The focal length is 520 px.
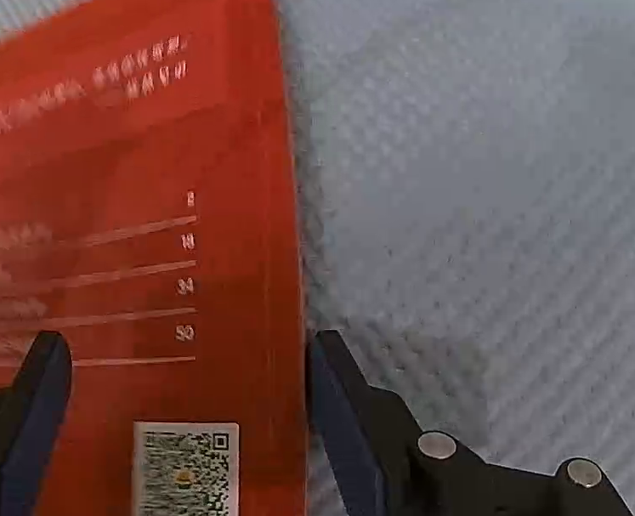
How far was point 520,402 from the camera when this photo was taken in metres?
0.115

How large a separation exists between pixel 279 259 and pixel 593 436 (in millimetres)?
91

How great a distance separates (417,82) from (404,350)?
0.243 ft

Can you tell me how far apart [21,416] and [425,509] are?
68 millimetres

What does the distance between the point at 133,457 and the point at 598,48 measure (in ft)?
0.563

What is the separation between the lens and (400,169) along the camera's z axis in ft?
0.452

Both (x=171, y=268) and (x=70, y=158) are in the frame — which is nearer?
(x=171, y=268)

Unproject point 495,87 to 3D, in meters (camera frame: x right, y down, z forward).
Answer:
(0.052, -0.045, 0.137)

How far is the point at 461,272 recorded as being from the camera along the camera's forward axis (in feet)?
0.416

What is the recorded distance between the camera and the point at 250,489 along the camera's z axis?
114mm

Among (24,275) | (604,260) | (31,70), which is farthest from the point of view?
(31,70)

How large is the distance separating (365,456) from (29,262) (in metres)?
0.124

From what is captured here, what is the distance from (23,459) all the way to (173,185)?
91 mm

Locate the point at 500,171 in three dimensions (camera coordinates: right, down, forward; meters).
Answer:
(0.049, -0.021, 0.131)

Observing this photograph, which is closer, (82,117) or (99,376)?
(99,376)

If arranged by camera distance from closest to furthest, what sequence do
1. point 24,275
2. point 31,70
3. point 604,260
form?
point 604,260
point 24,275
point 31,70

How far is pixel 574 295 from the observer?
0.387ft

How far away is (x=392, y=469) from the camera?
78 mm

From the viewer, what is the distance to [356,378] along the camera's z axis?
0.328 feet

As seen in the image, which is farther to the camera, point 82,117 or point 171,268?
point 82,117

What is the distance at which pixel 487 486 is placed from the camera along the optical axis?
74 millimetres

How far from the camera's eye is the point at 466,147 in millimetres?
135

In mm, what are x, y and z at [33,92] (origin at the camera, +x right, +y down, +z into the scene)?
(-108, -65, 175)
